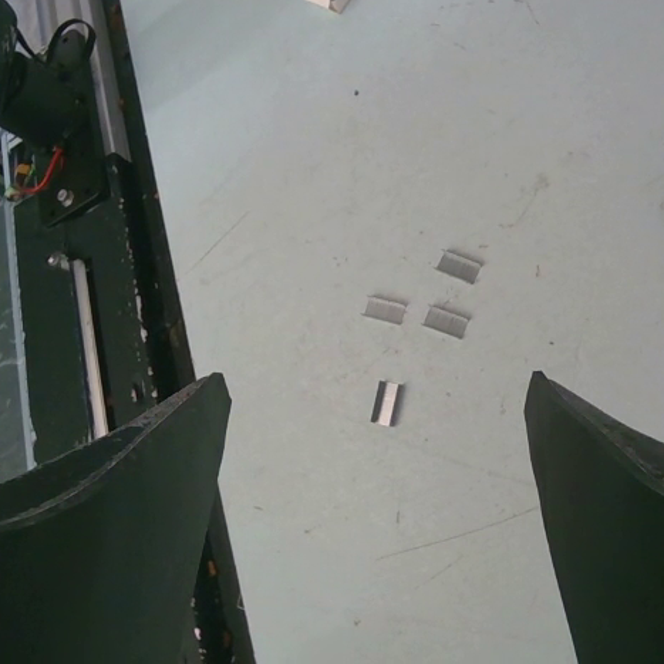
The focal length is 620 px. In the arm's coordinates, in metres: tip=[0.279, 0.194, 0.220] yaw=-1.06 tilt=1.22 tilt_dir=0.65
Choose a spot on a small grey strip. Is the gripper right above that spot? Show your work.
Small grey strip: pixel (450, 323)
Spot straight below the gripper: (517, 459)
Gap right in the picture ≈ -0.035 m
Gap up in the picture ≈ 0.081 m
Picture right, in the arm's axes = (cos(yaw), sin(yaw)) = (cos(-1.06), sin(-1.06)) = (0.489, -0.872)
Picture up, in the arm's axes = (-sin(yaw), cos(yaw)) = (0.872, 0.489)
Move = gap right × picture right + gap up × picture up = -0.035 × (0.489, -0.872) + 0.081 × (0.872, 0.489) = (0.054, 0.070) m
New position = tip + move = (0.279, 0.194) + (0.054, 0.070) = (0.333, 0.264) m
Distance to move = √(0.054² + 0.070²) = 0.088 m
Lined up (within 0.02 m)? 0.088 ≥ 0.02, so no
